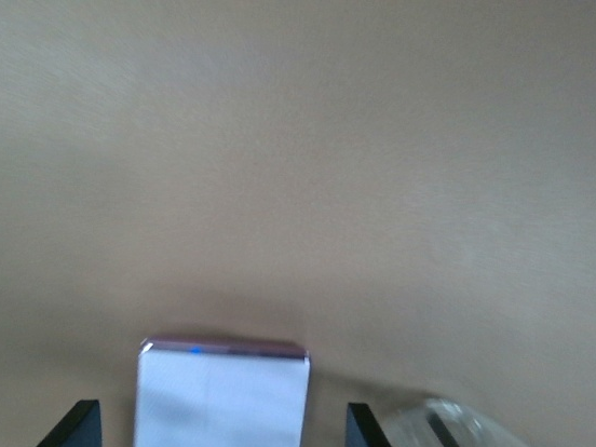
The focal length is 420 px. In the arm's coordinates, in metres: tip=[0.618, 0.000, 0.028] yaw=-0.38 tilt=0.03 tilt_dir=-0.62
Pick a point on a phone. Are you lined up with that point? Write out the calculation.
Phone: pixel (220, 407)
Where the gripper would land: (229, 393)
Gap right in the picture ≈ -0.004 m
Gap up in the picture ≈ -0.006 m
Picture right, in the arm's axes = (cos(yaw), sin(yaw)) = (cos(-0.38), sin(-0.38)) = (0.929, -0.371)
Picture up, in the arm's axes = (-sin(yaw), cos(yaw)) = (0.371, 0.929)
Move = gap right · picture right + gap up · picture up = -0.004 · (0.929, -0.371) + (-0.006) · (0.371, 0.929) = (-0.006, -0.004) m
New position = tip + move = (0.618, 0.000) + (-0.006, -0.004) = (0.612, -0.004) m
Length of the move = √((-0.006)² + (-0.004)²) = 0.007 m
Lined up (within 0.02 m)? 0.007 < 0.02, so yes
